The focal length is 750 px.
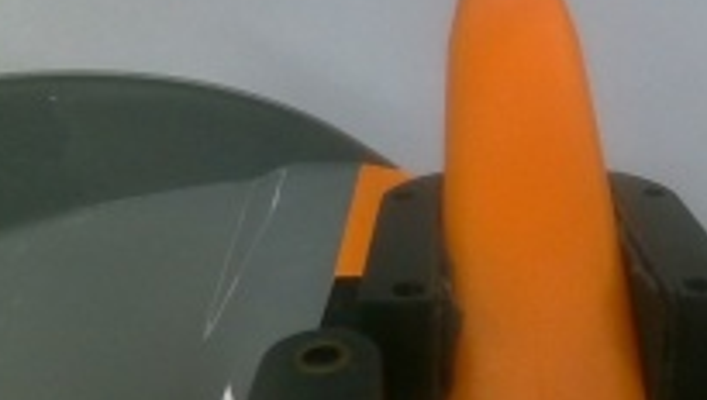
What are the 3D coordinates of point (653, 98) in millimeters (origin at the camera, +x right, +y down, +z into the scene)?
(84, -29, 201)

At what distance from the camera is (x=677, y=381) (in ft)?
0.237

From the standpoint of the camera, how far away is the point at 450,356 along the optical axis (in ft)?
0.264

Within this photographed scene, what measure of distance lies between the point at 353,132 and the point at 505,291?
4.82 inches

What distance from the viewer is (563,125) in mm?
106

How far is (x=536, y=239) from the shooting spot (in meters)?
0.089

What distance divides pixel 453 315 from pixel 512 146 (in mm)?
31

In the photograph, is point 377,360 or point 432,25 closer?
point 377,360

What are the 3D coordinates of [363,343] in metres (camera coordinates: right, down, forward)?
(0.001, 0.014, 0.073)

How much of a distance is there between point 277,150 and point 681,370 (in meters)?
0.138

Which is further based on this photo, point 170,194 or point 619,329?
point 170,194

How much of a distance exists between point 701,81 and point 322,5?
0.121 m

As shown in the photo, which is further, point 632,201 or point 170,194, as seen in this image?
point 170,194

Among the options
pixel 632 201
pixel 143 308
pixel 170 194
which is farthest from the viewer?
pixel 170 194

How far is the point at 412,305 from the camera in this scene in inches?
2.99

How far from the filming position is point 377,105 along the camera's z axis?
0.686ft

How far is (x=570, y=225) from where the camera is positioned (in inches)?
3.52

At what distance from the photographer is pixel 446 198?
0.105 metres

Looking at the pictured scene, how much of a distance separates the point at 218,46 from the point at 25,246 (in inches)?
3.29

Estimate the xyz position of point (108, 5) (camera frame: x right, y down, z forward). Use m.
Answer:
(-0.078, -0.063, 0.255)

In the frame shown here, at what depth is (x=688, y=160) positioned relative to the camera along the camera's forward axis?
184 millimetres

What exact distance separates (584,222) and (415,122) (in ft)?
0.382

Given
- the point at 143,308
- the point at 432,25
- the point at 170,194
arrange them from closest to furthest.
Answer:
1. the point at 143,308
2. the point at 170,194
3. the point at 432,25
